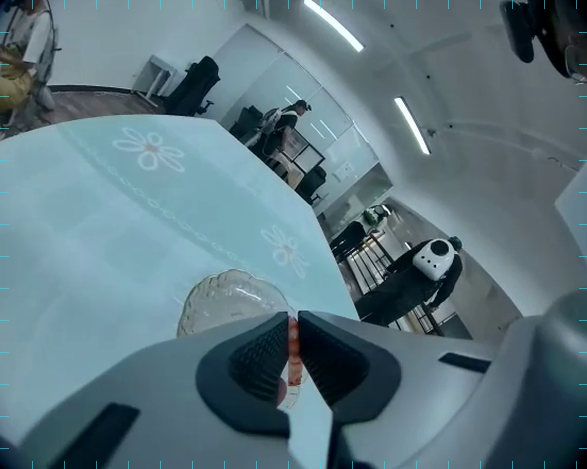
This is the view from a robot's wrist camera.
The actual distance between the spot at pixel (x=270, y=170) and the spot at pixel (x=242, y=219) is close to 63.5 centimetres.
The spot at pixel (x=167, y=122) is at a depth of 33.6 centimetres.
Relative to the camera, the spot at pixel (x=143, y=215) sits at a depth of 15.6 centimetres.
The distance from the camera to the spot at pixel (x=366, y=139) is 332.8 centimetres.
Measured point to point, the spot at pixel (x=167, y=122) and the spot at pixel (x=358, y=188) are 483.0 centimetres apart.
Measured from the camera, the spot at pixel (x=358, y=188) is 446.4 centimetres away.
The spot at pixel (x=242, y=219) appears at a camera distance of 33.3 centimetres.
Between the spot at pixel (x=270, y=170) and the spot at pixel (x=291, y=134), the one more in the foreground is the spot at pixel (x=270, y=170).
